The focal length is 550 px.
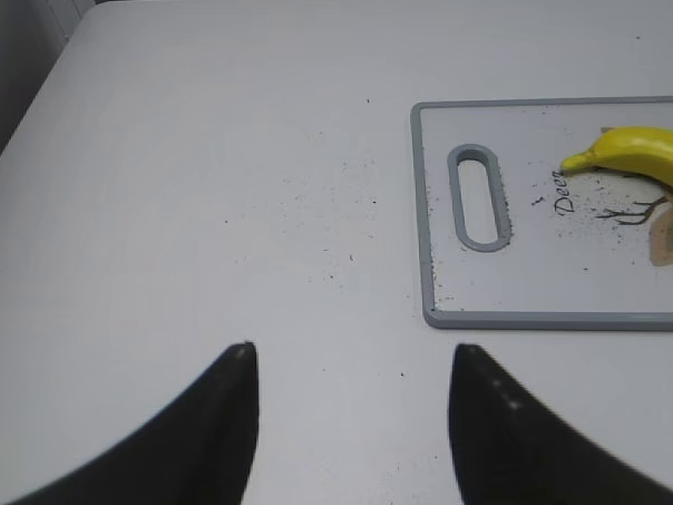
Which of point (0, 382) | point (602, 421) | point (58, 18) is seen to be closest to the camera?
point (602, 421)

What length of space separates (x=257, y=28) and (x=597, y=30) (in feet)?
1.17

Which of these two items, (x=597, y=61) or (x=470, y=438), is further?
(x=597, y=61)

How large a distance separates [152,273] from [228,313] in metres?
0.07

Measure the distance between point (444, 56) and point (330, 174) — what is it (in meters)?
0.19

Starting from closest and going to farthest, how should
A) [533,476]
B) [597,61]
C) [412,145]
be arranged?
[533,476], [412,145], [597,61]

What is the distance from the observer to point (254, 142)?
48.9 cm

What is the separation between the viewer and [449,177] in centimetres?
44.0

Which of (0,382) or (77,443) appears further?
(0,382)

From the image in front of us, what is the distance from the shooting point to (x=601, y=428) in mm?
323

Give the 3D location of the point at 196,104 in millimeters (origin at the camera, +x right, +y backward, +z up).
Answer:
(-134, -526, 142)

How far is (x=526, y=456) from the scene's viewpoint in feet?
0.25

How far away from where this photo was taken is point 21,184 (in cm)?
47.5

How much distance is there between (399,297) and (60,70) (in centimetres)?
43.9

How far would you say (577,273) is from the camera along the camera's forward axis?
0.38 meters

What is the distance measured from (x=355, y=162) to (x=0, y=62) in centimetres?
39.7

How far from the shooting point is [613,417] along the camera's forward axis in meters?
0.33

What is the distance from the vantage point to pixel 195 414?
0.09 metres

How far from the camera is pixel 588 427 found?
0.32 metres

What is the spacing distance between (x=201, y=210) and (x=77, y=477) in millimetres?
386

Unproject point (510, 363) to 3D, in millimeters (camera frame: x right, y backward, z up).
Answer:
(111, -350, -71)

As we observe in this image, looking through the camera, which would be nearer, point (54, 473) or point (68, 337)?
point (54, 473)

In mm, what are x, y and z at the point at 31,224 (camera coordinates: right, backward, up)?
(-245, -447, 23)
